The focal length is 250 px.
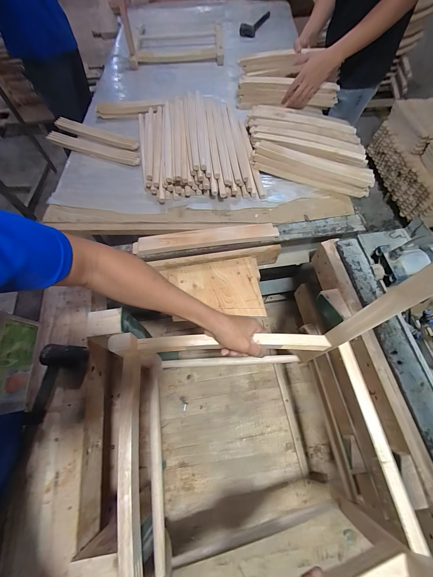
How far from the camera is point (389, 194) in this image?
1707 millimetres

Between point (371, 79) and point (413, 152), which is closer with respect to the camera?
point (371, 79)

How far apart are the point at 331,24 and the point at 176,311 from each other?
1287mm

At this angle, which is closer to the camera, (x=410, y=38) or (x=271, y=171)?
(x=271, y=171)

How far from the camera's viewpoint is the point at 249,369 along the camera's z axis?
0.957 meters

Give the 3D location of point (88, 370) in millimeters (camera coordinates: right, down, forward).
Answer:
(-276, 179, 536)

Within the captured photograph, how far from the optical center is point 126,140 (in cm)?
91.4

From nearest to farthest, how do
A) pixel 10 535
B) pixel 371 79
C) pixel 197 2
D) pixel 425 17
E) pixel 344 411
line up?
1. pixel 10 535
2. pixel 344 411
3. pixel 371 79
4. pixel 197 2
5. pixel 425 17

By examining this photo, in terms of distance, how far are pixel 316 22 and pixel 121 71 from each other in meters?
0.889

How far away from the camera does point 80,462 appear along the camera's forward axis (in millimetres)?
466

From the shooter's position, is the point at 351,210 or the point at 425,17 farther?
the point at 425,17

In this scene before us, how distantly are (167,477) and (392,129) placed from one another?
230.8 centimetres

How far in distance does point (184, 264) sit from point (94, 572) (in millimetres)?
608

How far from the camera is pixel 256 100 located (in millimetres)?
1021

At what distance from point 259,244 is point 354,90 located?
950 mm

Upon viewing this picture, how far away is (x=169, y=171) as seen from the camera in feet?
2.677

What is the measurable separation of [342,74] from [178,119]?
2.271 ft

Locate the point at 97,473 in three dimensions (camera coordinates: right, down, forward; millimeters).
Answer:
(-247, 384, 513)

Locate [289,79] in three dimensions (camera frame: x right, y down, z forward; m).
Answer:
(0.280, -0.805, 0.955)

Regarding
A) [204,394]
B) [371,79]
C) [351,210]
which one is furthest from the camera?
[371,79]

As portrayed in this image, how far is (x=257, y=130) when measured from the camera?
0.896m

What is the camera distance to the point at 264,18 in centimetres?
130.9

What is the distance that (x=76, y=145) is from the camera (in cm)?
94.0
